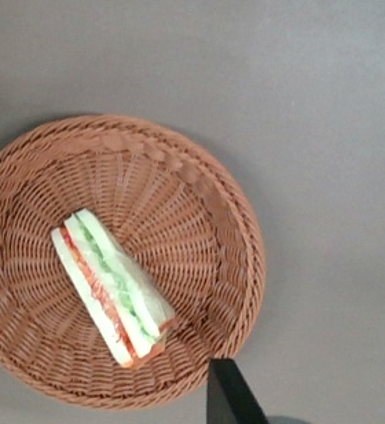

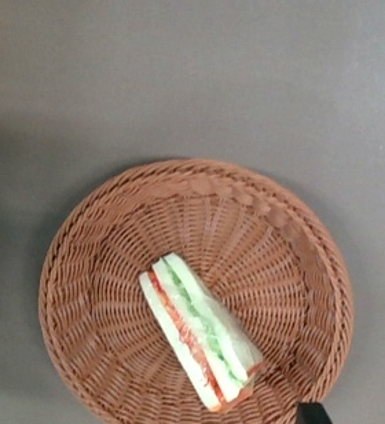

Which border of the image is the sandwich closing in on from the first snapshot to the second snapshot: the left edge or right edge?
right edge
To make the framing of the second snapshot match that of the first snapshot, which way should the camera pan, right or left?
right
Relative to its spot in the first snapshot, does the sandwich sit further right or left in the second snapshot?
right
